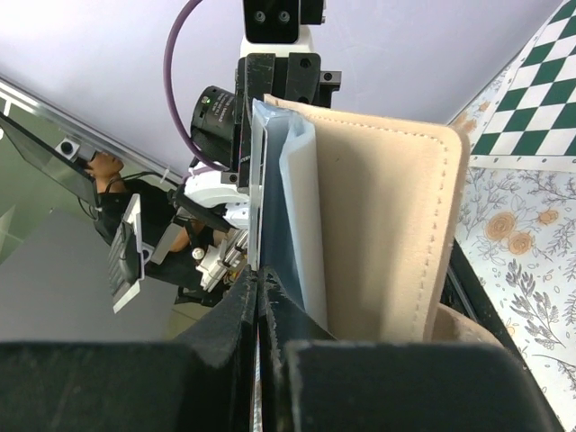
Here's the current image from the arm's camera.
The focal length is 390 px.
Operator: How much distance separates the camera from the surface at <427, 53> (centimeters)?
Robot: It's roughly 71.2 centimeters from the lens.
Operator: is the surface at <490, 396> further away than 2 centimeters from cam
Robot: Yes
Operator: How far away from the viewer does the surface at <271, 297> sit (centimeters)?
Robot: Maybe 10.2 centimeters.
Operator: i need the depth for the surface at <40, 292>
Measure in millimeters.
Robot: Its depth is about 2056 millimeters.
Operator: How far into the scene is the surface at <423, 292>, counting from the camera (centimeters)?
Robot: 9.7 centimeters from the camera.
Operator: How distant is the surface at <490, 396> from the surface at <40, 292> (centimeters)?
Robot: Around 249.3 centimeters.
